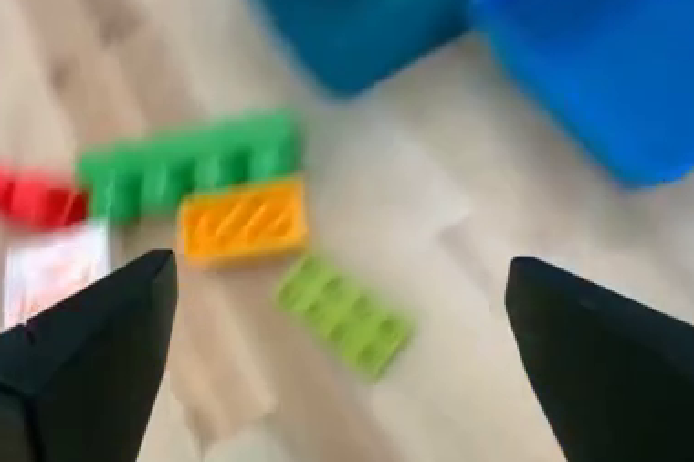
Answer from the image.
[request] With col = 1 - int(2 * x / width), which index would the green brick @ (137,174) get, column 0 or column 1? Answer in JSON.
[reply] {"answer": "column 1"}
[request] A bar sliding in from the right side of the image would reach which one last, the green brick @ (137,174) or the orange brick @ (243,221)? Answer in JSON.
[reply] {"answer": "the green brick"}
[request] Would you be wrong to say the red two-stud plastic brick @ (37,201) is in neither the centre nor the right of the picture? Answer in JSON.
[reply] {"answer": "no"}
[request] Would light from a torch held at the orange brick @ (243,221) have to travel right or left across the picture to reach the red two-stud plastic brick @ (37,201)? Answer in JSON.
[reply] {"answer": "left"}
